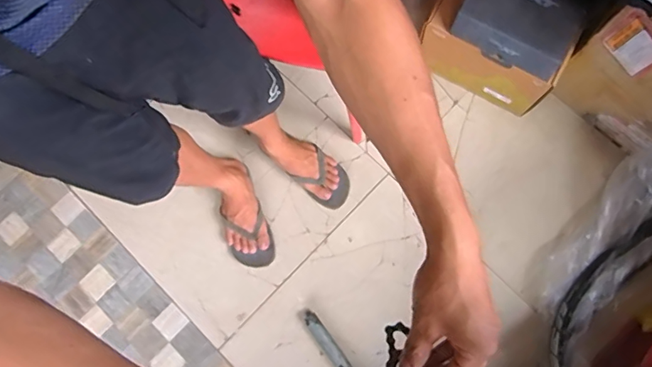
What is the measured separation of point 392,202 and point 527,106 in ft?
1.36

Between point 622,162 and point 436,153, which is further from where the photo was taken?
point 622,162

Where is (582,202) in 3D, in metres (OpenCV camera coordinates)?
(0.651, 0.048, 1.179)

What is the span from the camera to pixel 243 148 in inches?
51.17

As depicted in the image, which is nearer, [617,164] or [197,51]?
[197,51]

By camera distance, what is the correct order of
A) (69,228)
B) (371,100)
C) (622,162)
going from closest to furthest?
1. (371,100)
2. (622,162)
3. (69,228)

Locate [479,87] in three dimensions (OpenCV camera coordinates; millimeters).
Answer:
(387, -241, 1178)

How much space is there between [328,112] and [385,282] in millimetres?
463

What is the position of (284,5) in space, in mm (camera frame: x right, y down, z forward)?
(-74, -326, 881)

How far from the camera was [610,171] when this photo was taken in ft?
3.83

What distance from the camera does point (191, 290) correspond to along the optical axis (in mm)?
1250

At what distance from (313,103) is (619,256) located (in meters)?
0.85

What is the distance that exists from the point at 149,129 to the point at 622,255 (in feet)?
3.51

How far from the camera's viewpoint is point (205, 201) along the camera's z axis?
50.41 inches

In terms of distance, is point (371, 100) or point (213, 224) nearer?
point (371, 100)

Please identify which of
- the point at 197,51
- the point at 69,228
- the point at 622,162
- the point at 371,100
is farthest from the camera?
the point at 69,228

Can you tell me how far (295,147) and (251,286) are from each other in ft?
1.20

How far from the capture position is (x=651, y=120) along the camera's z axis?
3.046 feet

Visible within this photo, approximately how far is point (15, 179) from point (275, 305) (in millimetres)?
750

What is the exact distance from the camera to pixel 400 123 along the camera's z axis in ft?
1.25

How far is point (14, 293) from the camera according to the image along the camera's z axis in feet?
1.22

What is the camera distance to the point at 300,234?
4.095 feet

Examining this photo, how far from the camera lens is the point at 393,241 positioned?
1207mm
